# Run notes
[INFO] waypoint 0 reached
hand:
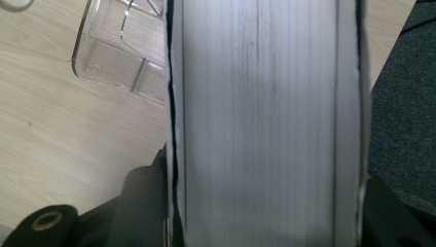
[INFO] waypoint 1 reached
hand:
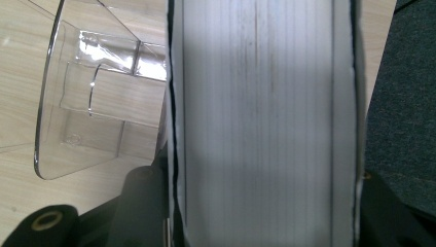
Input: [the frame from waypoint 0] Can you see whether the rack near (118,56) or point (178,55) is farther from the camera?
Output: Probably the rack near (118,56).
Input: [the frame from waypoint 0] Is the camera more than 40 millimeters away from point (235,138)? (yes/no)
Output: Yes
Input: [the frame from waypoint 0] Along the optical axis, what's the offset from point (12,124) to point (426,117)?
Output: Close to 688 millimeters.
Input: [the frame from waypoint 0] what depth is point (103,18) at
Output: Looks like 288 millimeters.
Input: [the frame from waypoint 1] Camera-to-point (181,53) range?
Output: 60 millimeters.
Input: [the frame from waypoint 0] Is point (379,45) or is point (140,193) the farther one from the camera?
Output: Point (379,45) is farther.
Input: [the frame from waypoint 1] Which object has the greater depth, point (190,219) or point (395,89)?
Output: Looks like point (395,89).
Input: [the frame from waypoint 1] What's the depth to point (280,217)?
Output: Somewhere near 63 millimeters.
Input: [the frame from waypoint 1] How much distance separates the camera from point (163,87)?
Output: The camera is 269 millimeters from point (163,87).
